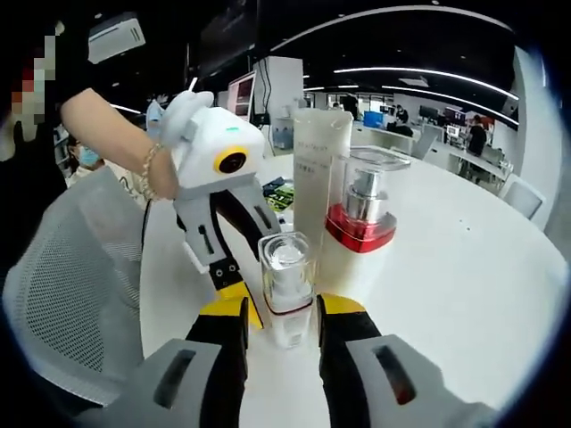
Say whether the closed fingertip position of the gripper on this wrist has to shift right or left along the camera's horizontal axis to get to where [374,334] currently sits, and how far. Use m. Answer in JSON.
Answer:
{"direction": "right", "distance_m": 0.027}

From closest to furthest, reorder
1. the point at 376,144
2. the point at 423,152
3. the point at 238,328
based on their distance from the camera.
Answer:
the point at 238,328
the point at 423,152
the point at 376,144

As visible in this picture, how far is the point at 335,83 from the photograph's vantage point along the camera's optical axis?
434.9 centimetres

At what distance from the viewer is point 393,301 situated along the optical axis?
18.0cm

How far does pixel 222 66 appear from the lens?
2.000 ft

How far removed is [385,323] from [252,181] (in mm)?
208

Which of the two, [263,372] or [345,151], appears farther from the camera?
[263,372]

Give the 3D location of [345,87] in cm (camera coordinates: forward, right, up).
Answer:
(434.3, 181.7, 367.3)

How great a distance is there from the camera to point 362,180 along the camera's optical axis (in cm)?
9.0

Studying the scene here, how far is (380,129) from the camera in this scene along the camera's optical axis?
2179 mm

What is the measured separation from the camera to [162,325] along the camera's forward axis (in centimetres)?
16.0

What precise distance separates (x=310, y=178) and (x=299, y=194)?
0.02 metres

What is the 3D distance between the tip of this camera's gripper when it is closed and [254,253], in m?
0.07

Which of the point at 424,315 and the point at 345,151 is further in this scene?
the point at 424,315

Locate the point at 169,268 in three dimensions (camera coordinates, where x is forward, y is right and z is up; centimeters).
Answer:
(24.0, -17.2, -8.2)

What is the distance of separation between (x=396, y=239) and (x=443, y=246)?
104 millimetres

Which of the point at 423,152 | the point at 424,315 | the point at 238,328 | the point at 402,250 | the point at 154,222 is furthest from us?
the point at 423,152

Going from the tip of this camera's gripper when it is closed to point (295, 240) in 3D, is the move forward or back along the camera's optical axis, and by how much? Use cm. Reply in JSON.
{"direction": "back", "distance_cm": 2.4}

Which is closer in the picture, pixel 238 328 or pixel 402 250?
pixel 238 328

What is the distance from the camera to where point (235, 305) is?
0.10 meters

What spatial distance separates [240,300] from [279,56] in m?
5.17

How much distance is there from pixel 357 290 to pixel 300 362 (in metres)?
0.10

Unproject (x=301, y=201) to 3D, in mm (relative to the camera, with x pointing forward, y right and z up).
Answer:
(155, 15, 10)

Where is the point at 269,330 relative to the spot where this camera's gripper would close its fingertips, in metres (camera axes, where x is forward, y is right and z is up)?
(0.040, -0.025, -0.064)

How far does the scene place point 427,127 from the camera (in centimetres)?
222.0

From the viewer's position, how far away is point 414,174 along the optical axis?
22.84 inches
